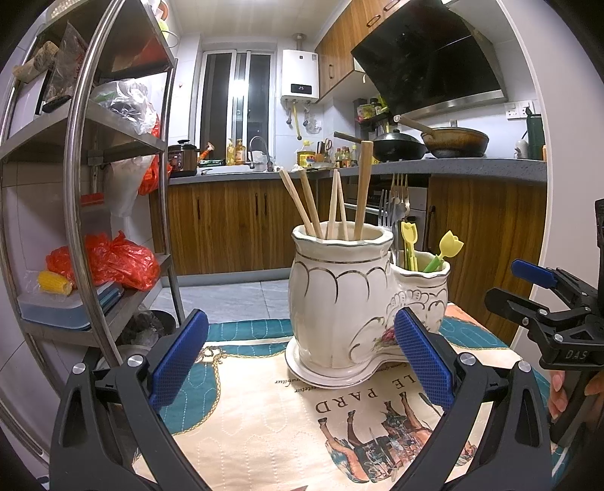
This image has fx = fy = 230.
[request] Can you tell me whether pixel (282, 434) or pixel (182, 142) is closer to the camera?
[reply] Should be pixel (282, 434).
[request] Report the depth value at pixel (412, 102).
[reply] Its depth is about 1.11 m.
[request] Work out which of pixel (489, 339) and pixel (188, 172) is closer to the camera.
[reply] pixel (489, 339)
